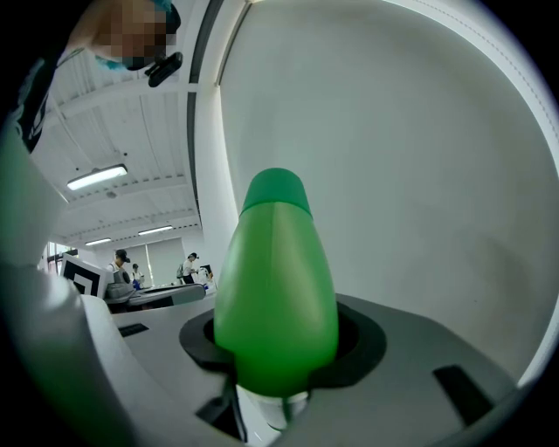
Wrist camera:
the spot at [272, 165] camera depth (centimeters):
31
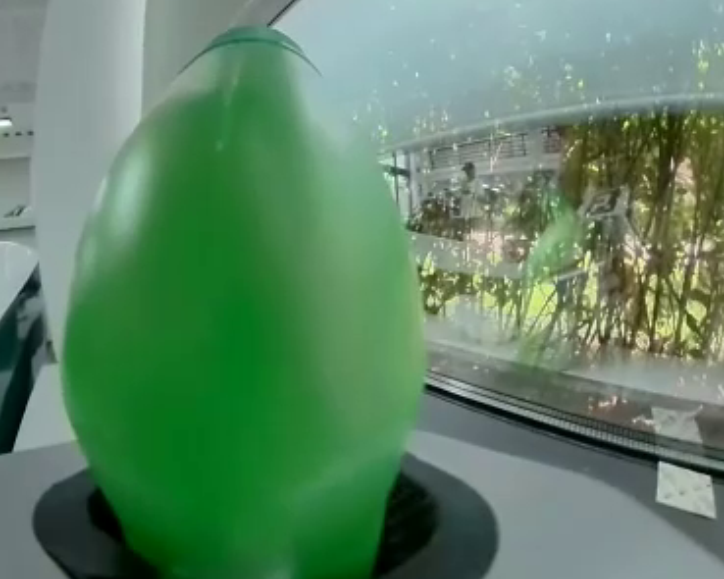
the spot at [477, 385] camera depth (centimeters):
29
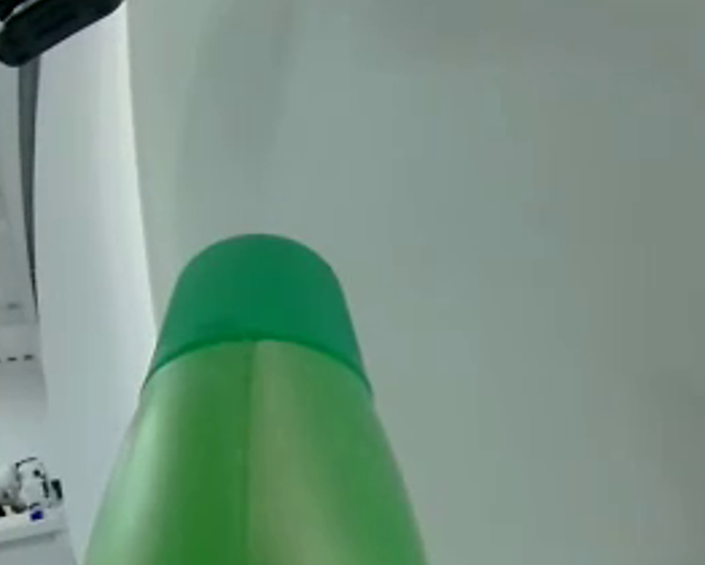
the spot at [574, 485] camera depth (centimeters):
15
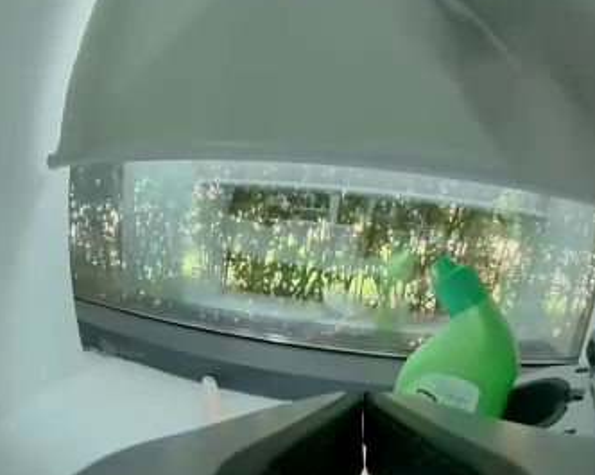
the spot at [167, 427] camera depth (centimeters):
29
